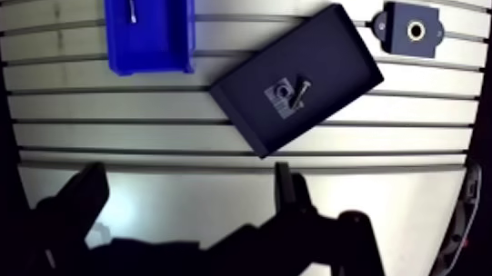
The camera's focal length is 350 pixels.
[INFO] the dark tray at [319, 54] width: 0.129 metres
